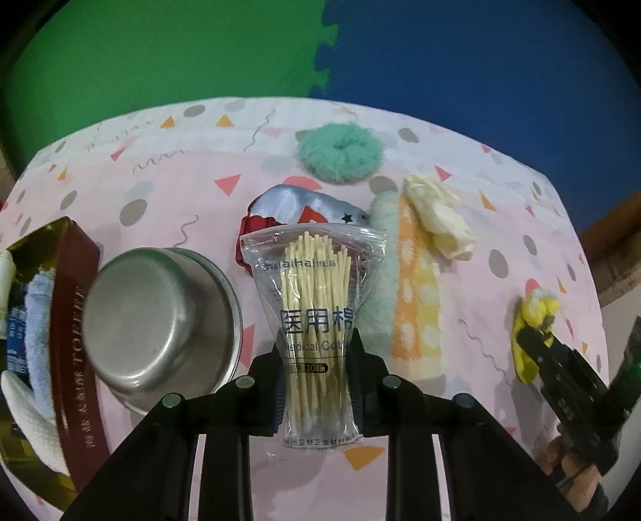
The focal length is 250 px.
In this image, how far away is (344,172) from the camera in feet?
0.691

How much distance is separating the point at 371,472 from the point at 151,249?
20.7 centimetres

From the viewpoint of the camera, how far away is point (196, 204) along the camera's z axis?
0.626 feet

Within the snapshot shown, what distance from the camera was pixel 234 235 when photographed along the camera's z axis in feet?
0.603

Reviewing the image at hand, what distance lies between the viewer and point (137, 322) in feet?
0.352

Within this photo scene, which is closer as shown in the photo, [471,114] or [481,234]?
[481,234]

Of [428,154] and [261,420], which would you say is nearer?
[261,420]

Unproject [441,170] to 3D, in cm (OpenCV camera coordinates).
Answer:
(15.3, -12.7, 26.2)

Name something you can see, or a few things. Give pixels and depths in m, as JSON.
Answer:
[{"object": "steel bowl", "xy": [160, 320], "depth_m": 0.111}, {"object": "teal fluffy scrunchie", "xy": [339, 150], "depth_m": 0.212}, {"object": "cream scrunchie", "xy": [440, 221], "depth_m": 0.141}, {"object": "cotton swab bag", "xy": [315, 320], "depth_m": 0.114}, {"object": "orange-and-yellow towel", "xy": [416, 305], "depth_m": 0.136}]

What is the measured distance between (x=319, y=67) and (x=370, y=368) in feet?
1.184

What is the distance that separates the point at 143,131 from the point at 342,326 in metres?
0.348

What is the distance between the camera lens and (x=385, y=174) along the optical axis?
239 mm

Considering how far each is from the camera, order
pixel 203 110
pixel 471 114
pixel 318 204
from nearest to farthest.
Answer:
pixel 318 204 → pixel 203 110 → pixel 471 114

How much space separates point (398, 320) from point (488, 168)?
13.24 inches

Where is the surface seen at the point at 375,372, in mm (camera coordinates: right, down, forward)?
(21, 38, 86)

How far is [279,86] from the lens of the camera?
27.7 centimetres

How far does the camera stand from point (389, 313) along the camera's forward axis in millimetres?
130

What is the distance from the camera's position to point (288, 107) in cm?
27.1
